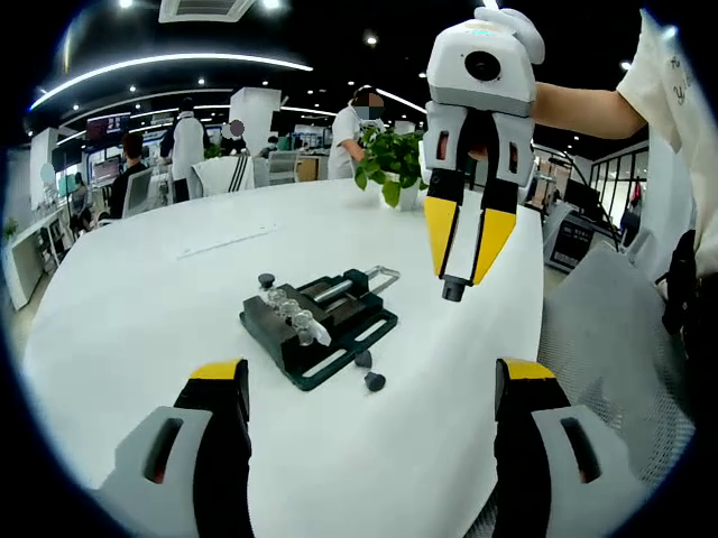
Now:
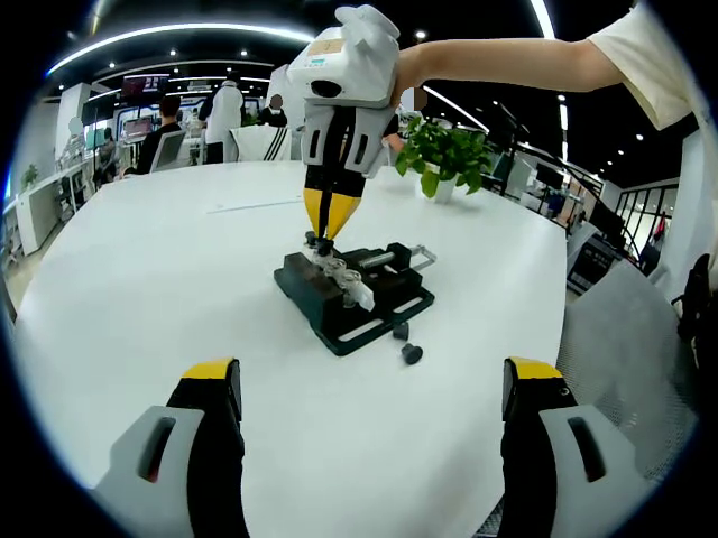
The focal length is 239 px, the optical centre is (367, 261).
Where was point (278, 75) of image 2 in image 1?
[238, 99]
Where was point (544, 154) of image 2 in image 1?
hidden
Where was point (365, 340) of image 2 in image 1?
[329, 372]
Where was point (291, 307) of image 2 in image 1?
[257, 347]
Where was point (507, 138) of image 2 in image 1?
hidden
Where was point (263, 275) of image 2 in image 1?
[230, 318]
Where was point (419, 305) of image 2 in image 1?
[381, 329]
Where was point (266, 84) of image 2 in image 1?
[227, 110]
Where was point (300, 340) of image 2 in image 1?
[268, 380]
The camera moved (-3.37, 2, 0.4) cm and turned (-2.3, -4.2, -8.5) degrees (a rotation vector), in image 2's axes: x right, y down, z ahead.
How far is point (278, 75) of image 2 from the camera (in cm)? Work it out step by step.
Same point in image 1: (238, 99)
Lens distortion: too large to triangulate
Estimated depth ≈ 340.8 cm
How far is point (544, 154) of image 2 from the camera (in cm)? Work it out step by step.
Same point in image 1: hidden, so can't triangulate
Estimated depth ≈ 411.4 cm
